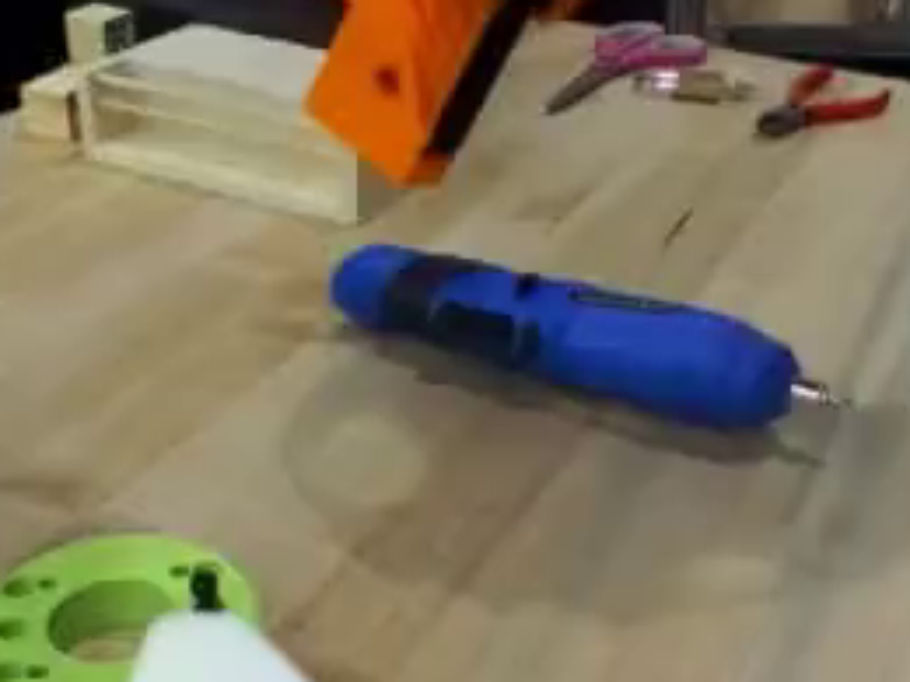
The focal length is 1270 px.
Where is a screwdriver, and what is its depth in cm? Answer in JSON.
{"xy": [572, 337], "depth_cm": 51.9}
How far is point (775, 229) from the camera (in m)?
0.698
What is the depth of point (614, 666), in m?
0.405
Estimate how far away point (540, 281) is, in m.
0.541
